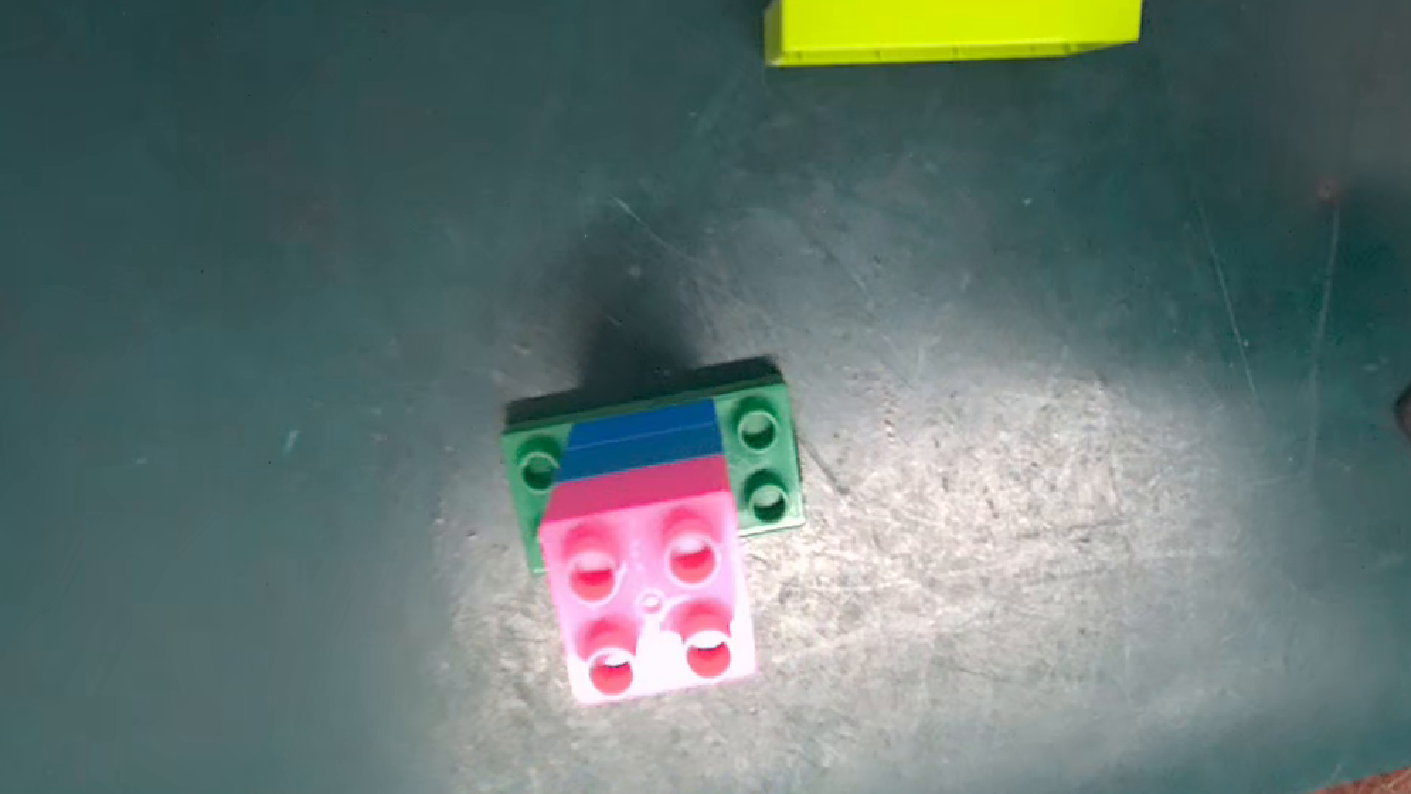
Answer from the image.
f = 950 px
### Width across the pink brick at (641, 535), please. No need to be exact.
4 centimeters

### Estimate the camera's range to the green brick at (754, 406). No need to be exact.
20 centimeters

### Range to the pink brick at (641, 535)? No need to be exact.
19 centimeters

